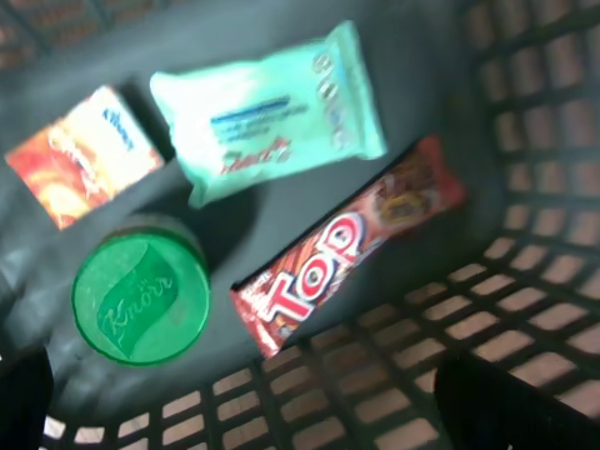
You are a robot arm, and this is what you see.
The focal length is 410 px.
(1) If a marble started at the red snack pack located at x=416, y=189 and rolled straight toward the right edge of the photo, would it cross the photo's centre line?
Solution: No
(2) If a flashlight at the green lid were aimed straight at the green packet located at x=271, y=116, which way across the photo would its beam point, left or right?
Solution: Right
(3) If you crop this photo a little at a time from the bottom edge, which of the green packet located at x=271, y=116 or the red snack pack gets cut off first?
Solution: The red snack pack
(4) In standard image coordinates, where y grows downward, which of the green lid or the green packet located at x=271, y=116 has the larger y value?
Solution: The green lid
(5) If the arm picks up objects in order from the left of the image to the right, which does it grab first, the green lid or the green packet located at x=271, y=116?
Solution: The green lid
